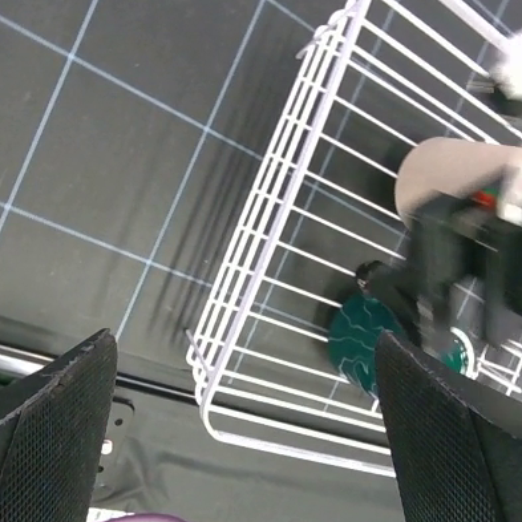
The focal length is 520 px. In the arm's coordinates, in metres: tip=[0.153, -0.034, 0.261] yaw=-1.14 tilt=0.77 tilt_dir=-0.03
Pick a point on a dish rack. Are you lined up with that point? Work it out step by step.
Dish rack: at (383, 79)
Going straight down, the gripper lands at: (110, 242)
Gap right in the picture: about 0.229 m
Gap up in the picture: about 0.128 m
Picture right, in the arm's axes = (cos(yaw), sin(yaw)) = (cos(-1.14), sin(-1.14)) = (0.418, -0.909)
Picture up, in the arm's axes = (-sin(yaw), cos(yaw)) = (0.909, 0.418)
Move = gap right * picture right + gap up * picture up = 0.229 * (0.418, -0.909) + 0.128 * (0.909, 0.418) = (0.212, -0.155) m
Target = tip + move = (0.153, -0.034) + (0.212, -0.155) = (0.365, -0.189) m
Distance to move = sqrt(0.212^2 + (-0.155)^2) = 0.263 m
Lined up (within 0.02 m)? 0.263 >= 0.02, so no
